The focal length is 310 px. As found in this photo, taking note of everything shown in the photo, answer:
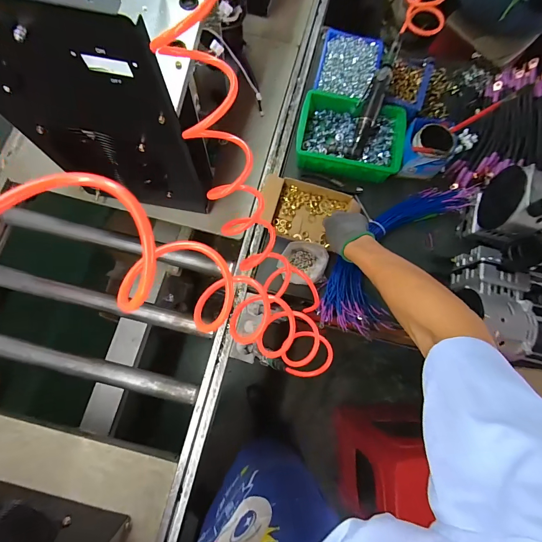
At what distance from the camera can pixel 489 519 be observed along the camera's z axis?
18.3 centimetres

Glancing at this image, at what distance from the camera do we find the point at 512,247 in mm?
574

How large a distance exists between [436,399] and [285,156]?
2.201 ft

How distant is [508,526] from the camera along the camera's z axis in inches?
6.72

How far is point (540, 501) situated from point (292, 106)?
887 mm

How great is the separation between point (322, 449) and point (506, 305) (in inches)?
37.76

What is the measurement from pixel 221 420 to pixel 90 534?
83.7 cm

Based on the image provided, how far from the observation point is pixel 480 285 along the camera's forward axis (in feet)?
1.992

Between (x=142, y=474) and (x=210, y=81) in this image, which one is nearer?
(x=142, y=474)

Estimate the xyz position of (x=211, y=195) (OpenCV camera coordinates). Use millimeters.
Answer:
(-80, -102, 414)

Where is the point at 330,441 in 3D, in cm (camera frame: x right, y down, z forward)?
(23.9, 68.4, 123.8)

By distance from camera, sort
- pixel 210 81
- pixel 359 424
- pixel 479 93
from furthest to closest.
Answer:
pixel 359 424 → pixel 479 93 → pixel 210 81

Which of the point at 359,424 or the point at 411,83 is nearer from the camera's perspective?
the point at 411,83

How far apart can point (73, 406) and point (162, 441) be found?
0.343 m

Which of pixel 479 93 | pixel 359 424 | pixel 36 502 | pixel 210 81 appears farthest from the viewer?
pixel 359 424

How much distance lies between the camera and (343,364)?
1.354 metres

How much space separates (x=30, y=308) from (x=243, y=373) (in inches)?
39.46

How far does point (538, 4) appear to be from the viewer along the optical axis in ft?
3.287

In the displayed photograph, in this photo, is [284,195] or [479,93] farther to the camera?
[479,93]

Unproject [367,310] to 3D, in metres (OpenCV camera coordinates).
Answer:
(0.214, 0.088, 0.687)

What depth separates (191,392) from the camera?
0.680m

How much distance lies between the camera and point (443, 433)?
9.86 inches

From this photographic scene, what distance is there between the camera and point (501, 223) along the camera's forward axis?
1.912 feet
